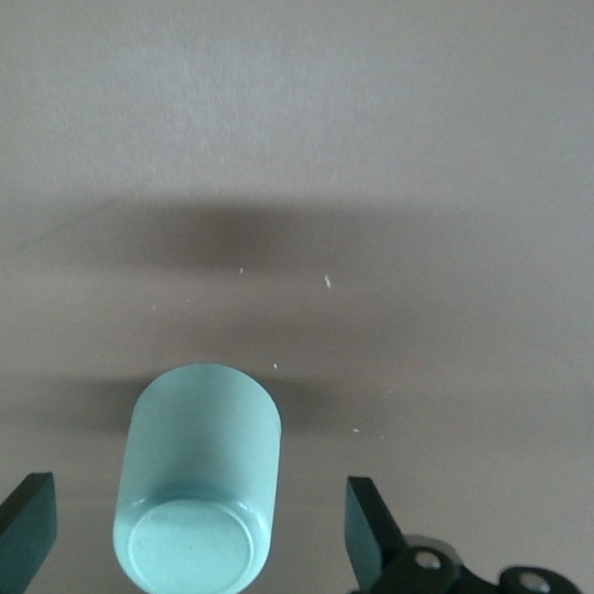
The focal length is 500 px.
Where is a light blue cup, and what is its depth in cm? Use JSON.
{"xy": [202, 454], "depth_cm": 17.9}
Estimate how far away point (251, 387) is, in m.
0.234
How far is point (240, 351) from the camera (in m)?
0.237
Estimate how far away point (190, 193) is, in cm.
21.6
